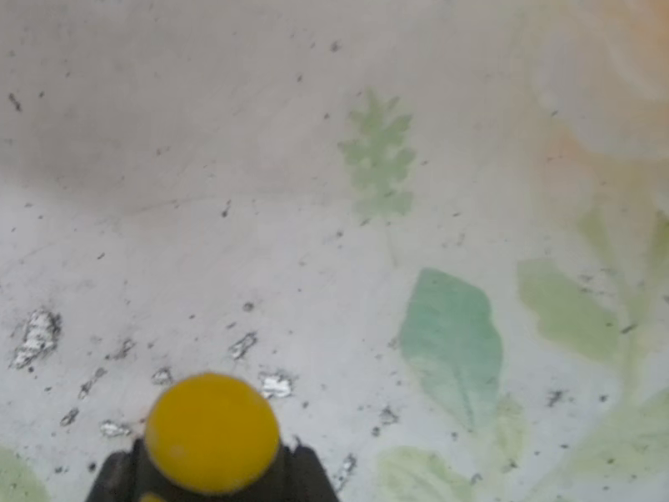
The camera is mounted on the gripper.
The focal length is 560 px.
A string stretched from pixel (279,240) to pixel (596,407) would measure 4.7 inches.
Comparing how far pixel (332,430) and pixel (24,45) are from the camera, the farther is pixel (332,430).
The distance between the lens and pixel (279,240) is 6.3 inches.
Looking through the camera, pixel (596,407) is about 8.3 inches away.
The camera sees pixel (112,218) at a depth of 5.6 inches.
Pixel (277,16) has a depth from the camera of 5.6 inches.
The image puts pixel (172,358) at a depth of 6.2 inches.
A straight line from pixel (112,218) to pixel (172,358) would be 1.6 inches long.
